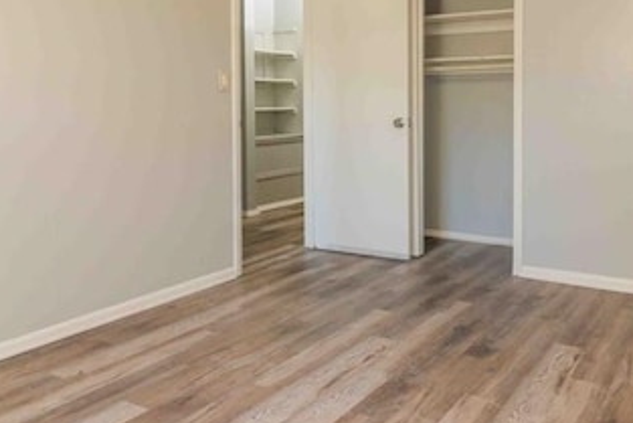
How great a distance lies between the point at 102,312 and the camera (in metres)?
3.17

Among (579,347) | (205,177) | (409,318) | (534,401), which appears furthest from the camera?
(205,177)

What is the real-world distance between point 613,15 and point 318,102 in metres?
2.16

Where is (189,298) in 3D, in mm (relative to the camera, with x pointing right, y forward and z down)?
(-669, 3513, 457)

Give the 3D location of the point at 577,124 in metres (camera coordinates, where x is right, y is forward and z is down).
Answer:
(1.54, 3.24, -0.51)

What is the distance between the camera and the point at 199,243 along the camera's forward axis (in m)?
3.62

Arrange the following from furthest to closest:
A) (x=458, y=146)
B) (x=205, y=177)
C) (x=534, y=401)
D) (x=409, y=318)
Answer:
(x=458, y=146) → (x=205, y=177) → (x=409, y=318) → (x=534, y=401)

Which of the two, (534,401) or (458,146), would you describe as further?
(458,146)

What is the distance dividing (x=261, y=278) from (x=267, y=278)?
38 millimetres

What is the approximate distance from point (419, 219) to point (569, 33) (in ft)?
5.43

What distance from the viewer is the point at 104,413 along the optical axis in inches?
90.3

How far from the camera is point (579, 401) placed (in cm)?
208

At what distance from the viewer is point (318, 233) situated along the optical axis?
4.53 m

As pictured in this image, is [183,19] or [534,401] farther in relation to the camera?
[183,19]

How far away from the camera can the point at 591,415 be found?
198 centimetres

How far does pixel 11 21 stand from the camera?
2.65 metres

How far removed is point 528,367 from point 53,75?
2427 mm

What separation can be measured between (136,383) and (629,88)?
9.23 ft

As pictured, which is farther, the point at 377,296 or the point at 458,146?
the point at 458,146

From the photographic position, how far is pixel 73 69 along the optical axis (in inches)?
114

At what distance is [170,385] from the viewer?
2.47 m

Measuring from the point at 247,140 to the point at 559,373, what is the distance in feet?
13.9

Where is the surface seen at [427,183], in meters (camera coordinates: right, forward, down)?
(0.95, 4.84, -0.24)
